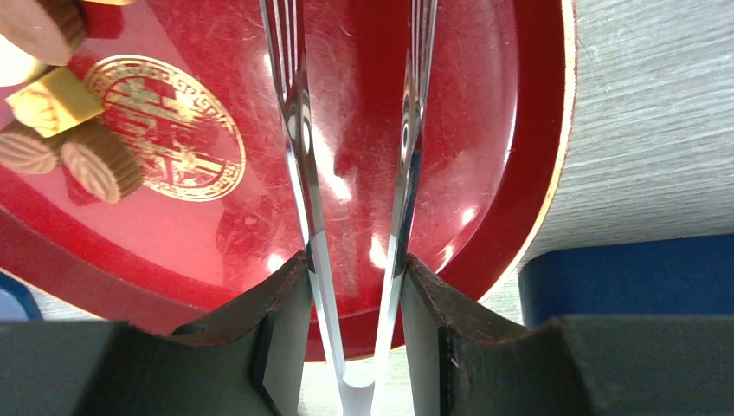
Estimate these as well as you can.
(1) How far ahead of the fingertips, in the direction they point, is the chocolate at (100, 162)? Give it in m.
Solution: 0.035 m.
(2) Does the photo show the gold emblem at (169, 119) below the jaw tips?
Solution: No.
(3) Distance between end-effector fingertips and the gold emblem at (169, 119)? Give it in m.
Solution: 0.094 m.
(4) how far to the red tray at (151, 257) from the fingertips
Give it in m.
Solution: 0.147 m.
